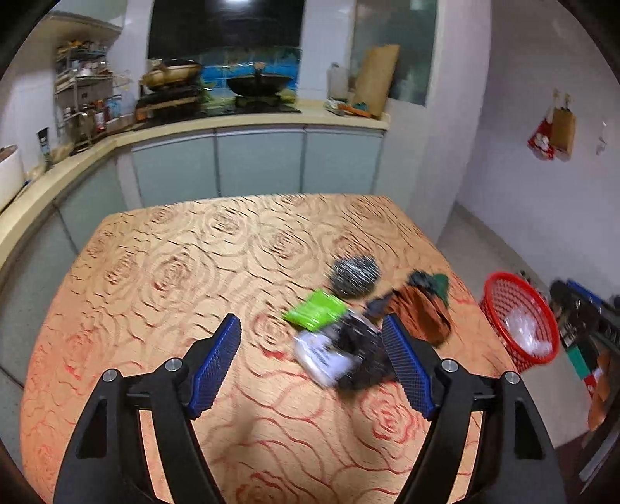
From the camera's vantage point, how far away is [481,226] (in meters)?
1.82

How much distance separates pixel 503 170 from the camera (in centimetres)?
145.0

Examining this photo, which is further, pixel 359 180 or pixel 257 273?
pixel 359 180

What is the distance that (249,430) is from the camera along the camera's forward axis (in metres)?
0.16

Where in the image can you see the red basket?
(519,318)

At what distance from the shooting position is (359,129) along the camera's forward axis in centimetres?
92.9

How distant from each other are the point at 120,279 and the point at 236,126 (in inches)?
29.36

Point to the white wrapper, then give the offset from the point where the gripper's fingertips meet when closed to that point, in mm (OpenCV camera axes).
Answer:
[324, 354], offset (13, 50, 67)

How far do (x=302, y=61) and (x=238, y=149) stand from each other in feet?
2.63

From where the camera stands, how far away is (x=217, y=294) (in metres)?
0.27

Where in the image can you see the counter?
[98,152]

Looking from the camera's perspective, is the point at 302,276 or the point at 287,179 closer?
the point at 302,276

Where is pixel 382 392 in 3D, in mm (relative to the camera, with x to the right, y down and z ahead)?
(69, 128, 194)

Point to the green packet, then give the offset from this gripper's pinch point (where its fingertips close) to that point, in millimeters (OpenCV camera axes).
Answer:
[316, 310], offset (7, 16, 97)

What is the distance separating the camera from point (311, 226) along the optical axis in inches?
15.47

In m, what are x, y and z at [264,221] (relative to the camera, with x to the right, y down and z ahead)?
(-0.076, -0.061, 0.395)

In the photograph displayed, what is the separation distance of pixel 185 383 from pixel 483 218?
2461 millimetres

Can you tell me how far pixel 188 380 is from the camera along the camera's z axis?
0.215 feet

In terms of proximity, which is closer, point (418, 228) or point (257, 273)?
point (257, 273)

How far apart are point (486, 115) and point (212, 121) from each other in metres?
2.22

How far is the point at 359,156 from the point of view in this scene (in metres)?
1.02
